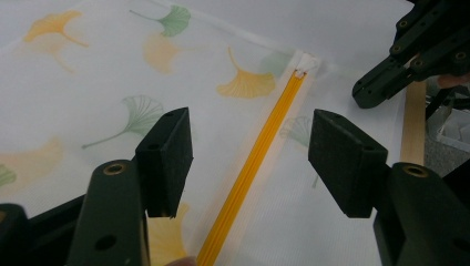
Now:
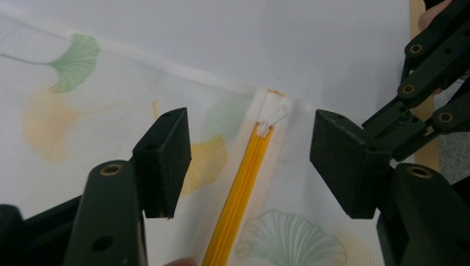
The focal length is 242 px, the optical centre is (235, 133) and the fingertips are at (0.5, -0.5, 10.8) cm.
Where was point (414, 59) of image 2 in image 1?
[401, 31]
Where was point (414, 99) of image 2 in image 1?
[400, 54]
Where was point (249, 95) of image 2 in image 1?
[290, 55]
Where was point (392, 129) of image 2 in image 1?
[384, 73]
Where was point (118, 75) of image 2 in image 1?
[203, 32]
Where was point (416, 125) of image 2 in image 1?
[399, 69]
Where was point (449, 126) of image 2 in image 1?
[420, 70]
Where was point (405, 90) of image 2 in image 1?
[394, 49]
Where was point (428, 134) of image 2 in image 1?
[409, 76]
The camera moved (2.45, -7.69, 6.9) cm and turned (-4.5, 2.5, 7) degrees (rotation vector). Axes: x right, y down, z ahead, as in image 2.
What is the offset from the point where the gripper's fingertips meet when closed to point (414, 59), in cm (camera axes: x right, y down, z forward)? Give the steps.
Same point in image 1: (401, 31)
Lens distortion: small
Corrected for the turn = (401, 31) rotated by (4.5, -2.5, -7) degrees = (377, -8)
Parallax in y = -8 - 59 = -67 px
Pixels from centre = -8 - 133 = -141 px
Depth = (focal length * move down - pixels from centre * move ahead) / parallax = (242 * (-7.69) - (-141) * 6.9) / (-67) = (-1860.98 - (-972.9)) / (-67) = -888.08 / (-67) = 13.3 cm
Right of the camera ≈ 10.0 cm
Down from the camera ≈ -4.1 cm
From the fingertips = (right, down, depth) - fingertips = (10.0, -4.1, 13.3) - (0.5, -0.5, 10.8) = (9.5, -3.6, 2.5) cm
Between the fingers? no
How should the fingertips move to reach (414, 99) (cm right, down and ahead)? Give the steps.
Same point in image 1: (400, 54)
Lens distortion: small
Corrected for the turn = (400, 54) rotated by (4.5, -2.5, -7) degrees = (378, 16)
Parallax in y = 16 - 99 = -83 px
Pixels from centre = 16 - 133 = -117 px
Depth = (focal length * move down - pixels from centre * move ahead) / parallax = (242 * (-7.69) - (-117) * 6.9) / (-83) = (-1860.98 - (-807.3)) / (-83) = -1053.68 / (-83) = 12.7 cm
Right of the camera = (x - centre x) * depth / focal length = (414 - 235) * 12.7 / 242 = 9.4 cm
Down from the camera = (y - centre y) * depth / focal length = (99 - 133) * 12.7 / 242 = -1.8 cm
From the fingertips = (right, down, depth) - fingertips = (9.4, -1.8, 12.7) - (0.5, -0.5, 10.8) = (8.9, -1.3, 1.9) cm
Between the fingers? no
